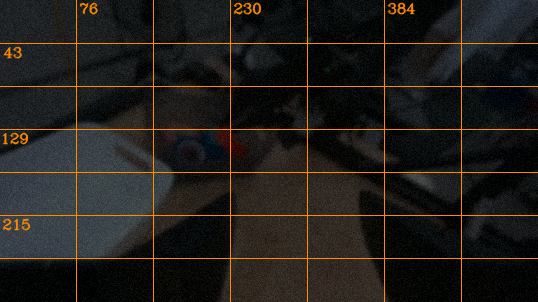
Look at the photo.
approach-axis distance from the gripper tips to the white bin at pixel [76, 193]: 20.5 centimetres
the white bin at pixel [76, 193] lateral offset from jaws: 25.7 centimetres left
